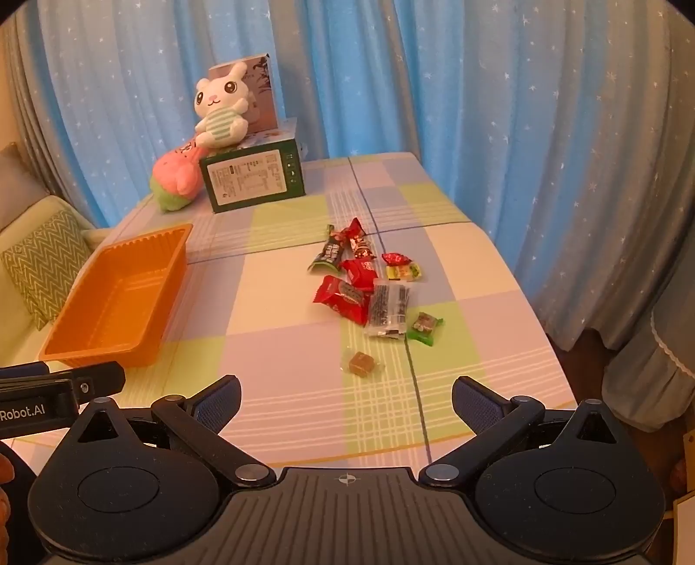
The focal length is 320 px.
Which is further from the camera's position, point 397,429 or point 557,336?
point 557,336

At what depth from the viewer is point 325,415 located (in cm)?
30.6

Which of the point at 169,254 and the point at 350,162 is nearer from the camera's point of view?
the point at 169,254

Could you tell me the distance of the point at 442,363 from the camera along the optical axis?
334mm

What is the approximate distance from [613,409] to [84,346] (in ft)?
5.27

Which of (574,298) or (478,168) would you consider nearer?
(478,168)

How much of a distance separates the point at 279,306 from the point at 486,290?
0.904 ft

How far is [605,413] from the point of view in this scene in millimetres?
63

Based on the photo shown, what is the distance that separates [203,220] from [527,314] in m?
0.62

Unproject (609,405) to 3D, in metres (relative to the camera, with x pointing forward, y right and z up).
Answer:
(0.932, 1.054, -0.419)

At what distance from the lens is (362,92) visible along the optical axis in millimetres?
795

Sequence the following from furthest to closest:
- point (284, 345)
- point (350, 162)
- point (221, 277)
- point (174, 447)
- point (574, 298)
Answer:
1. point (574, 298)
2. point (350, 162)
3. point (221, 277)
4. point (284, 345)
5. point (174, 447)

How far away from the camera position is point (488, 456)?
61 millimetres

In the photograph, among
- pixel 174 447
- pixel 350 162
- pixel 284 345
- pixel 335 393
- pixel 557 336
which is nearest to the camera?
pixel 174 447

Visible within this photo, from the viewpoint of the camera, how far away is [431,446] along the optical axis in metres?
0.27

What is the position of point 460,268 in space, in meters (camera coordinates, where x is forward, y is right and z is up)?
(0.441, 0.162, 0.046)

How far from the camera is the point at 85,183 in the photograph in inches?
42.96

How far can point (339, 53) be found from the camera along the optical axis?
69.9 cm

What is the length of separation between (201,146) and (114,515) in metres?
0.68

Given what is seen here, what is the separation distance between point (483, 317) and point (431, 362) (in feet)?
0.31

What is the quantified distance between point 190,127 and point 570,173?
121.8 cm

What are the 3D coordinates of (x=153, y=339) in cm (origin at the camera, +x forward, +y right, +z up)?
(36.1, -24.6, -4.9)

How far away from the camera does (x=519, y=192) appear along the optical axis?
868 millimetres
